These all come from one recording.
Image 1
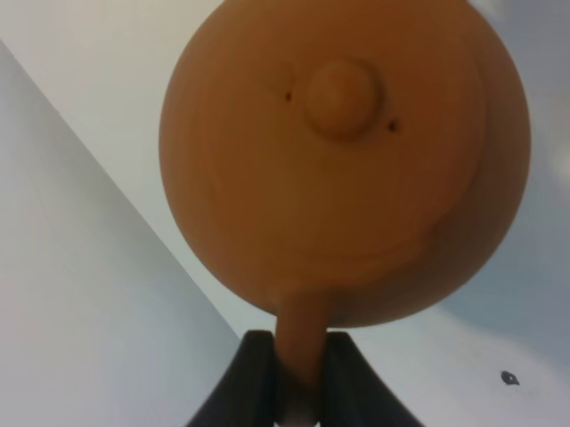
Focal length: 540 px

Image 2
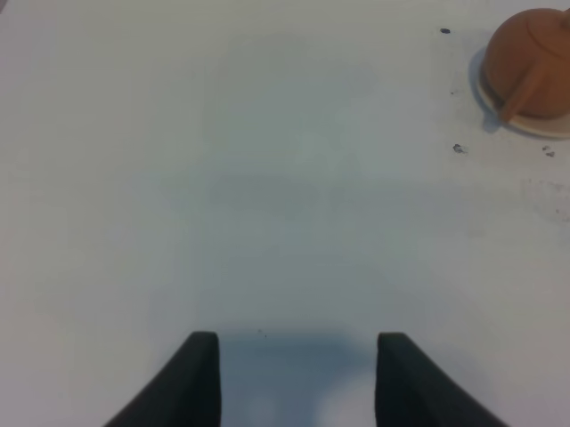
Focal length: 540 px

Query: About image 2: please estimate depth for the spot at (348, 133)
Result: 44.9 cm.
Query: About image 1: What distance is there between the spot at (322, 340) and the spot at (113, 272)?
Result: 40.2 cm.
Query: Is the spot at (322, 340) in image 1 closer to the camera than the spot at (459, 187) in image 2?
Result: Yes.
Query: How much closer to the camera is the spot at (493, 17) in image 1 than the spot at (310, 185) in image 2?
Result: 24.8 cm.
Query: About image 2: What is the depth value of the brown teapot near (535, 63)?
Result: 40.8 cm.
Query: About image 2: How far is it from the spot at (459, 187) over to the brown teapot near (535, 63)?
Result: 10.6 cm.
